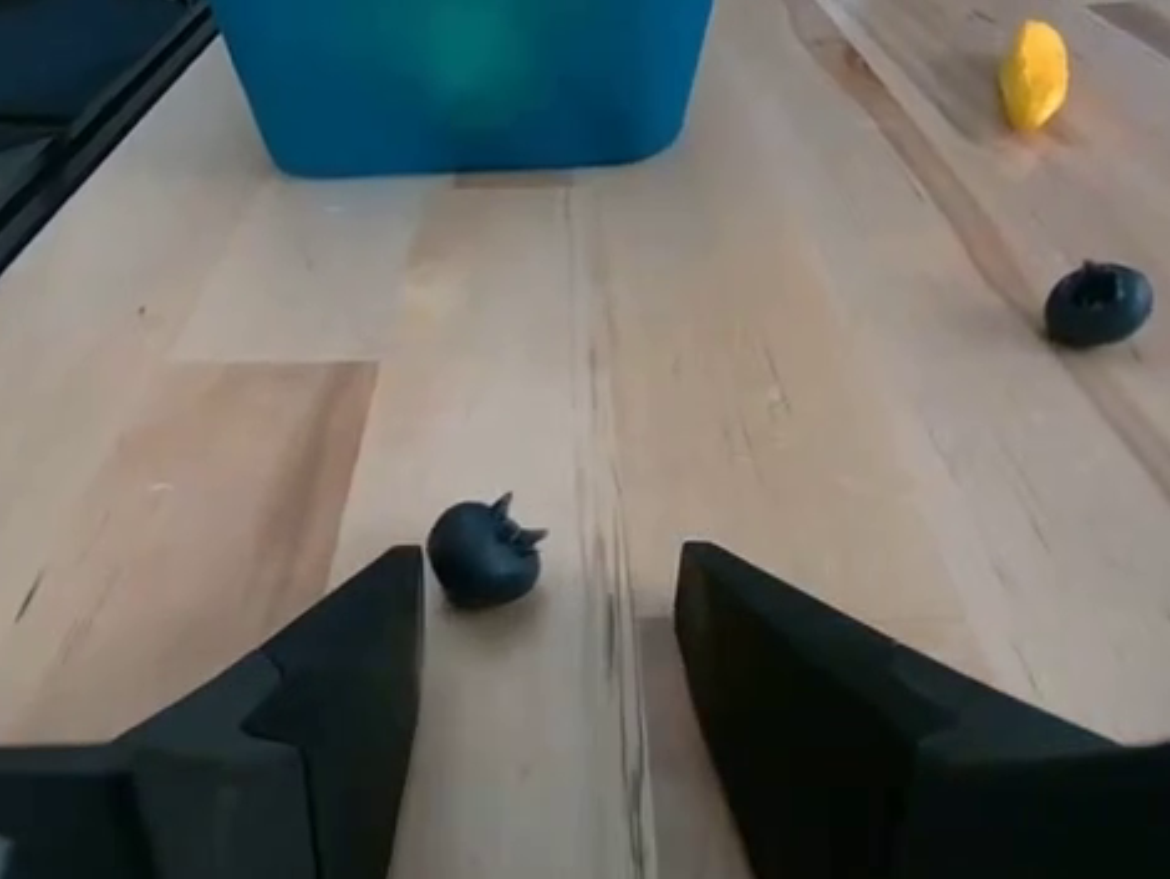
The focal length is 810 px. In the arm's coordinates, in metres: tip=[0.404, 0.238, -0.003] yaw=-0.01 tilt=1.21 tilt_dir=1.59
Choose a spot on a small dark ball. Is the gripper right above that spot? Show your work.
Small dark ball: pixel (1099, 305)
Going straight down, the gripper lands at: (563, 602)
Gap right in the picture ≈ 0.100 m
Gap up in the picture ≈ 0.054 m
Picture right, in the arm's axes = (cos(yaw), sin(yaw)) = (cos(-0.01), sin(-0.01)) = (1.000, -0.010)
Picture up, in the arm's axes = (-sin(yaw), cos(yaw)) = (0.010, 1.000)
Move = gap right × picture right + gap up × picture up = 0.100 × (1.000, -0.010) + 0.054 × (0.010, 1.000) = (0.101, 0.053) m
Goal = tip + move = (0.404, 0.238) + (0.101, 0.053) = (0.505, 0.291) m
Distance to move = √(0.101² + 0.053²) = 0.114 m
Lined up (within 0.02 m)? 0.114 ≥ 0.02, so no
